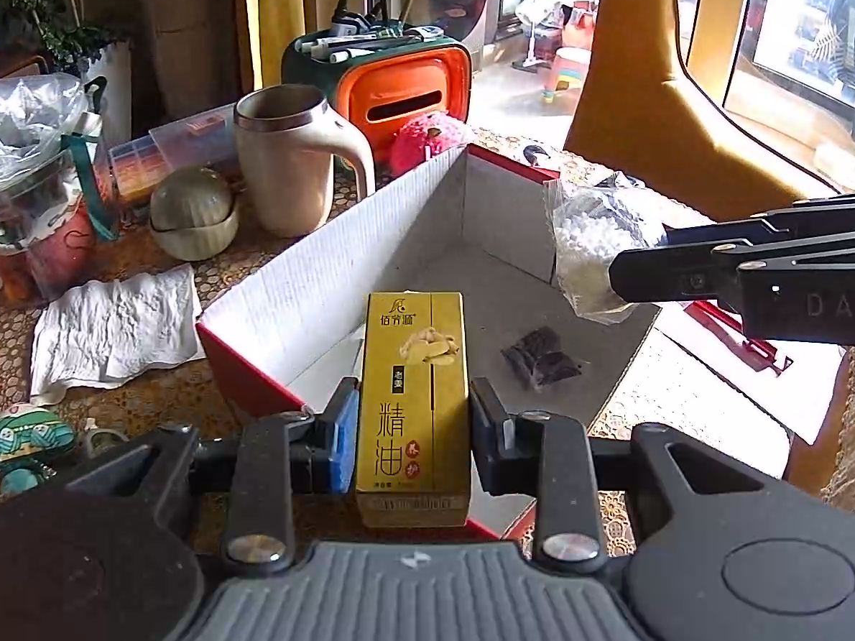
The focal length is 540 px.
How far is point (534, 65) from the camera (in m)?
2.421
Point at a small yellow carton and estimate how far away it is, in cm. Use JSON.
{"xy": [413, 453], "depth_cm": 12.3}
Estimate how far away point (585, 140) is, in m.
1.001
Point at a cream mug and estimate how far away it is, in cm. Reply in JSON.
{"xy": [289, 134], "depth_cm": 44.5}
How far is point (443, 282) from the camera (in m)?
0.469
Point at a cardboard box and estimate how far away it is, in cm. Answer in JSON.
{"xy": [461, 226], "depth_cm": 50.0}
